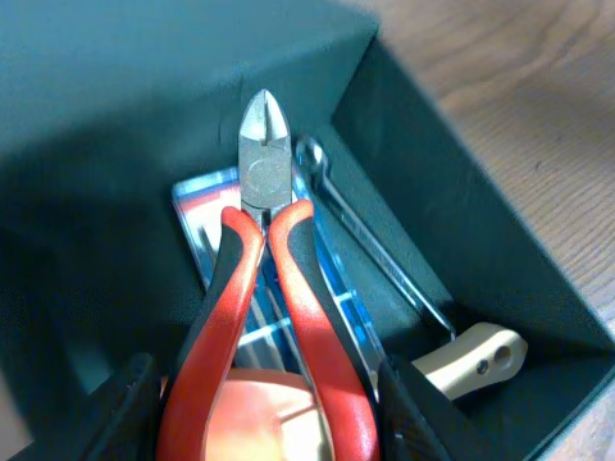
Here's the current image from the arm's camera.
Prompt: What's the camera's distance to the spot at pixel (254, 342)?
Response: Roughly 7.6 in.

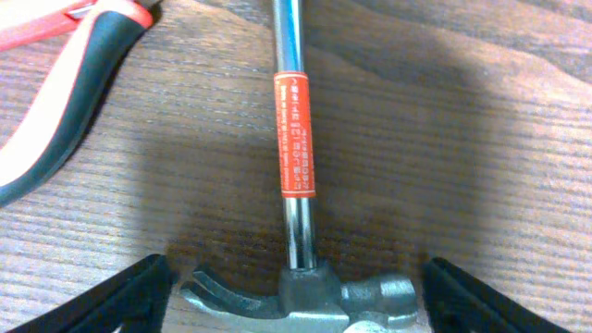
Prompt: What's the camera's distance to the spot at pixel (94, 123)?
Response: Roughly 3.8 in.

